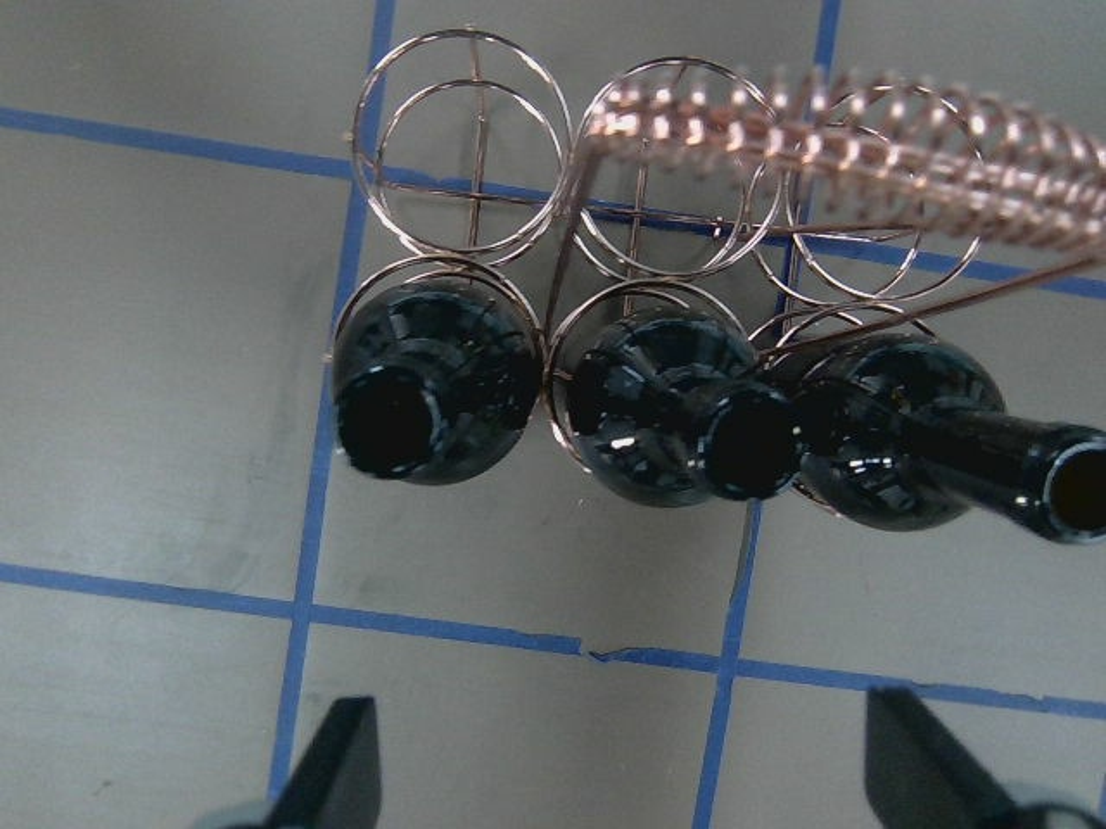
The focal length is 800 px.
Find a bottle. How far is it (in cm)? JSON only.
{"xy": [436, 375], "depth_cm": 18.4}
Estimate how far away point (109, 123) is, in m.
0.416
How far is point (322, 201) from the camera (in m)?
0.423
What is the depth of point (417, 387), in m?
0.179
